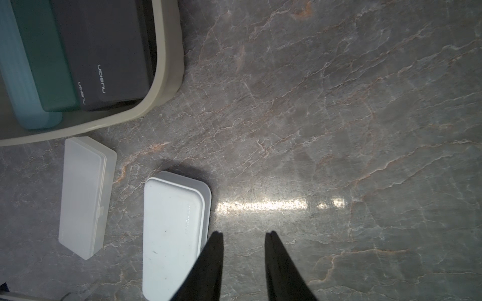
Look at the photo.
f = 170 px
Where does the green case at (44,65) sit laterally compared with the fingertips?
A) 260 mm to the left B) 260 mm to the right
A) 260 mm to the left
As the gripper's camera sees it, which way, up or down, to aim at the green case at (44,65)?
A) down B) up
B) up
Measured only along the gripper's pointing direction, how far away from the fingertips is the green case at (44,65)?
A) 41 mm B) 175 mm C) 85 mm D) 20 mm
B) 175 mm
